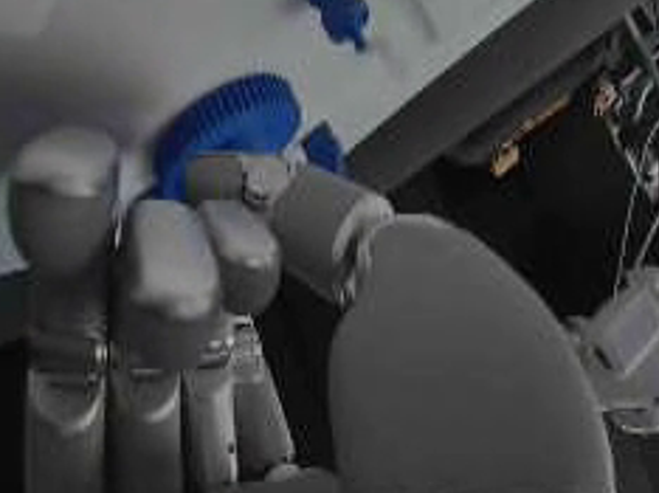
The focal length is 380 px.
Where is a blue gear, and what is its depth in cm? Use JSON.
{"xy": [260, 114], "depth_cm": 12.8}
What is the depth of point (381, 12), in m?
0.133
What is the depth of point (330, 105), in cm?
18.8
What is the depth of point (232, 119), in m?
0.121
